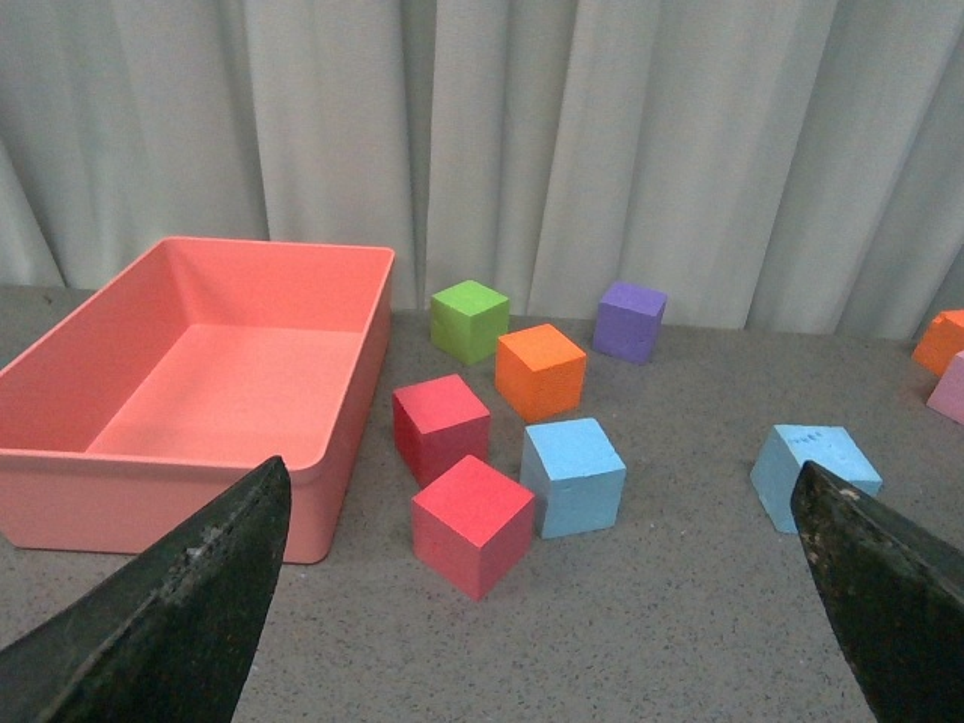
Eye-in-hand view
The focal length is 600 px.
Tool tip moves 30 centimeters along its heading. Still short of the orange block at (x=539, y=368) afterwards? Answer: yes
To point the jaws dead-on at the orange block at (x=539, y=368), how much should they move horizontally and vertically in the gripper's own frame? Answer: 4.2 centimeters to the right, 19.7 centimeters down
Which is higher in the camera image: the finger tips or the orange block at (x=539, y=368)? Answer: the orange block at (x=539, y=368)
